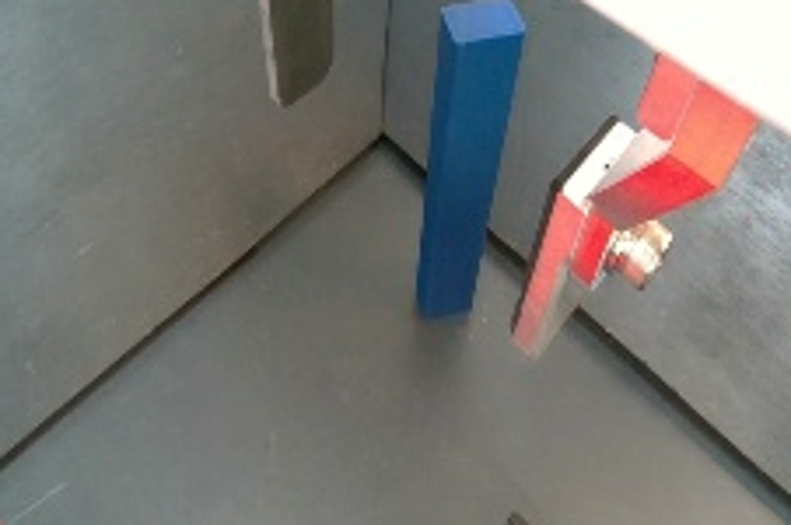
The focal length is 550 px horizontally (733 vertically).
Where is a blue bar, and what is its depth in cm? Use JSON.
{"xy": [481, 43], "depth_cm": 22.5}
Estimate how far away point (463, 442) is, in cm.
30.5
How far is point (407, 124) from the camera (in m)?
0.397
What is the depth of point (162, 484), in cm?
29.2
